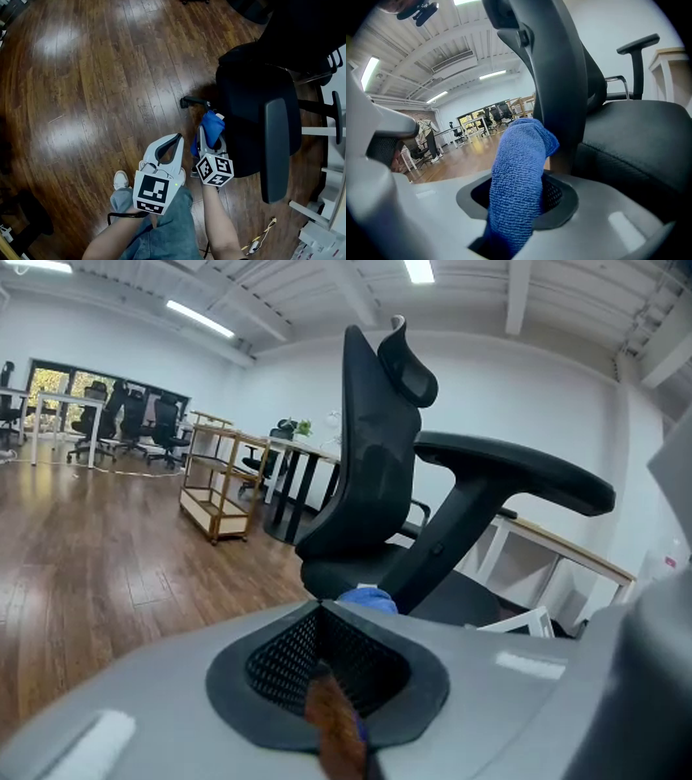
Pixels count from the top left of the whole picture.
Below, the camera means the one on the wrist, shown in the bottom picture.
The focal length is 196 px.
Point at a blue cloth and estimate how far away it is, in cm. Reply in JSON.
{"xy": [366, 600], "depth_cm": 20.7}
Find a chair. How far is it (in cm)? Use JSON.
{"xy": [379, 460], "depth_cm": 53.4}
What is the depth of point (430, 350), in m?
1.85
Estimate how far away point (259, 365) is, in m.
3.54
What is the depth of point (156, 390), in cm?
285.5
